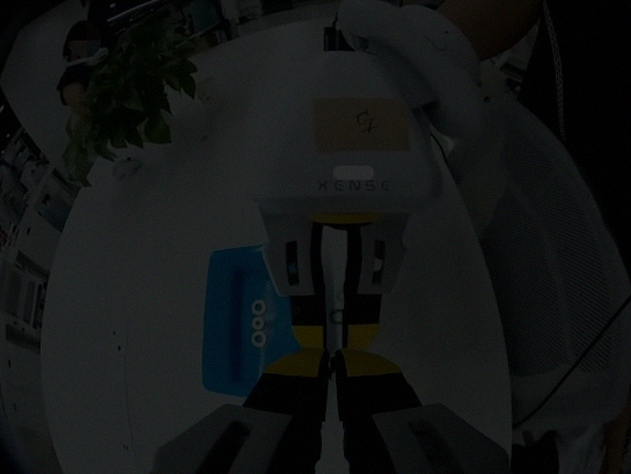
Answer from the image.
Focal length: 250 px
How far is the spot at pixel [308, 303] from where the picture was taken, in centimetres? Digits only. 14.7
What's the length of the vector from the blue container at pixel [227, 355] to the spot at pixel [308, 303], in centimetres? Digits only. 18.7
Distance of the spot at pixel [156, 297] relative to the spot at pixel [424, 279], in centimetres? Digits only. 40.1
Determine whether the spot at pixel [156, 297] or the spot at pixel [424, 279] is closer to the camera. spot at pixel [424, 279]
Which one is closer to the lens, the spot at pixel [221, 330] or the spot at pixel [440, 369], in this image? spot at pixel [440, 369]
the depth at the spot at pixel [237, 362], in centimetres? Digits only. 26.4
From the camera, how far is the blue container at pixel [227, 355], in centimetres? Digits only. 26.2
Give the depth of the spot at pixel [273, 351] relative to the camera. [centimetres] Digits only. 26.5
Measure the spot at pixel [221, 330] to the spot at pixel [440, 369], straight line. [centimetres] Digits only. 26.1
